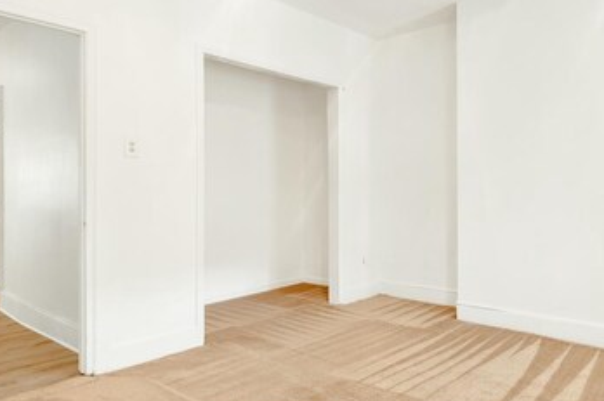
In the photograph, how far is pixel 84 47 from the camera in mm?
3058

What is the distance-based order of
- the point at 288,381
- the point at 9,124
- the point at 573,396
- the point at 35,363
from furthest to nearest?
the point at 9,124 → the point at 35,363 → the point at 288,381 → the point at 573,396

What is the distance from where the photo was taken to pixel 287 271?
573cm

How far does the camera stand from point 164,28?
337 cm

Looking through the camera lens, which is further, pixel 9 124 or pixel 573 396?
pixel 9 124

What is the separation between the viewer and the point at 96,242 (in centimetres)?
309

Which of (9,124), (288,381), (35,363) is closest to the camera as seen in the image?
(288,381)

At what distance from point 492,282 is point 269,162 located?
2.95 m

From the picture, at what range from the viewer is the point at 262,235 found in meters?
5.54

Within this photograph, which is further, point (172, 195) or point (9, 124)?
point (9, 124)

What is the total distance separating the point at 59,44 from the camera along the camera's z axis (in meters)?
3.87

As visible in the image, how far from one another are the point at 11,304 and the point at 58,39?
7.96 feet

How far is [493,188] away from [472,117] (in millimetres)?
635

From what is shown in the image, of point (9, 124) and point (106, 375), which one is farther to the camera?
point (9, 124)

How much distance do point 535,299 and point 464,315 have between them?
0.64 metres

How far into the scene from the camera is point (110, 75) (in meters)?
3.14

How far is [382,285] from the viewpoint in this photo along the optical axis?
195 inches

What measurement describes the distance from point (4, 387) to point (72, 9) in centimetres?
223

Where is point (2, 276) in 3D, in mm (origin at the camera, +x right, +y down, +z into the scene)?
(-2769, 725, 4888)

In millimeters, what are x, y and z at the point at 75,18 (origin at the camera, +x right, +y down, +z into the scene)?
(-1295, -1071, 2980)

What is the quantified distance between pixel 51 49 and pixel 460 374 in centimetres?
388

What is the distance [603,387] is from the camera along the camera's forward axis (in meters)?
2.45

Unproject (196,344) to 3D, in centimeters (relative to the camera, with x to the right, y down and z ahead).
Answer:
(-72, 104, 353)
